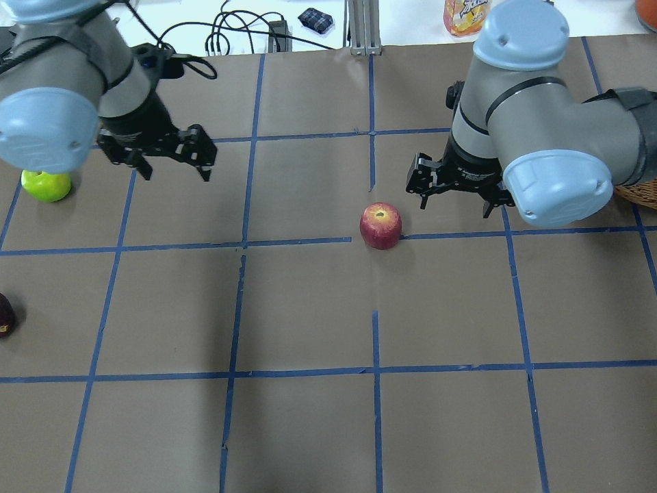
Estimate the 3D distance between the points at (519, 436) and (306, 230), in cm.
50.2
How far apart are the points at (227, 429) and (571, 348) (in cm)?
57.0
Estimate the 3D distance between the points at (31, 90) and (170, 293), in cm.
52.2
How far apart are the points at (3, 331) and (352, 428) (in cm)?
63.1
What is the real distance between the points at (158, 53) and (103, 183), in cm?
47.8
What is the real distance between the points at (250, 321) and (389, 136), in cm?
45.8
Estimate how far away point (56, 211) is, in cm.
94.8
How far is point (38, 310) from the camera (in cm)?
86.5
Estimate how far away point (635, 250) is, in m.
0.844
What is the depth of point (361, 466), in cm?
72.1
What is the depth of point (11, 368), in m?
0.821
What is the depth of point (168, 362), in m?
0.807
